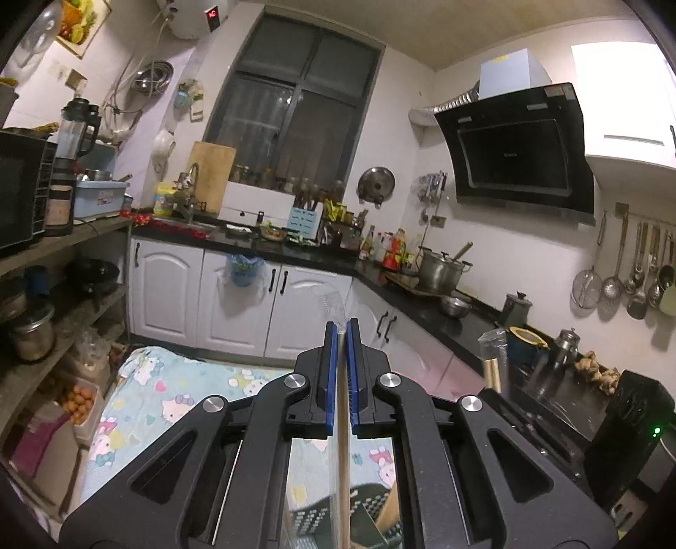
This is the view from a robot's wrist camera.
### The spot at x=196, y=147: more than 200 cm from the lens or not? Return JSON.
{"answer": false}

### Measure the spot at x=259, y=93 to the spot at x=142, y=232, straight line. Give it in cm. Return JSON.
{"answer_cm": 140}

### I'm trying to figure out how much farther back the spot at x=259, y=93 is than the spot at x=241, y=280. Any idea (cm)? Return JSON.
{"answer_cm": 44}

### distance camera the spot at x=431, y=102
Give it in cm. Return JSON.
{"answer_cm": 191}

